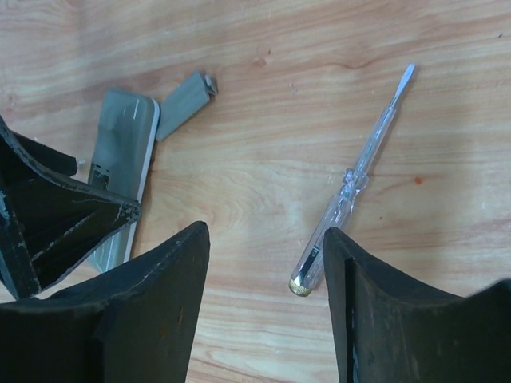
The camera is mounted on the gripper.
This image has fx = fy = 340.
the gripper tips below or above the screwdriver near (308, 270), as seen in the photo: Above.
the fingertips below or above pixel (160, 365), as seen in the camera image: Above.
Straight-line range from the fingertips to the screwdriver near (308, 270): 57 mm.
